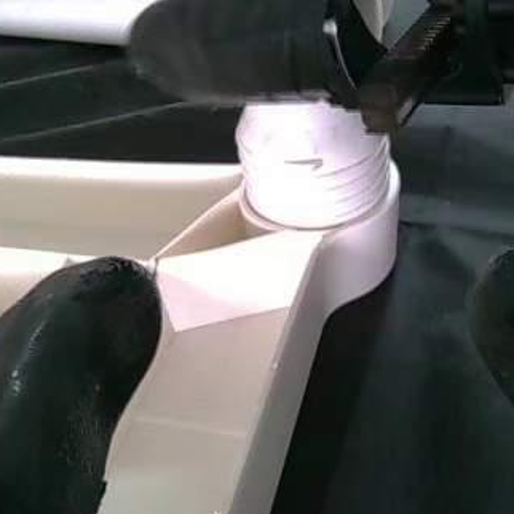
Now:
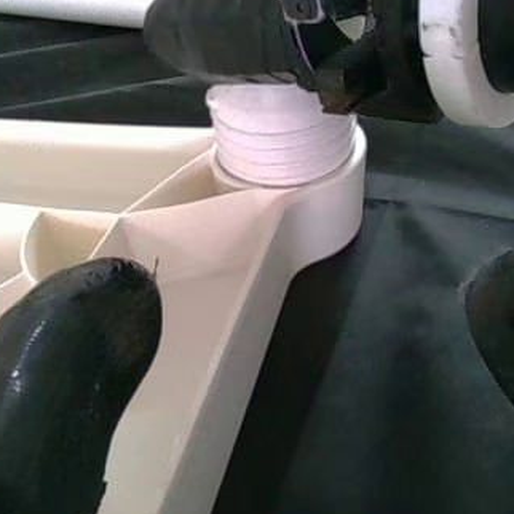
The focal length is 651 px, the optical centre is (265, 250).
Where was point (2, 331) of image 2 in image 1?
on the gripper
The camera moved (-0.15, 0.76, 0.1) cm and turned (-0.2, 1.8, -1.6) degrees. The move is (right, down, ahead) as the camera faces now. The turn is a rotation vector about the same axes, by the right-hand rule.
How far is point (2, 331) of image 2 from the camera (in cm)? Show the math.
In image 1: it moves with the camera, so can't triangulate
Depth ≈ 7.4 cm
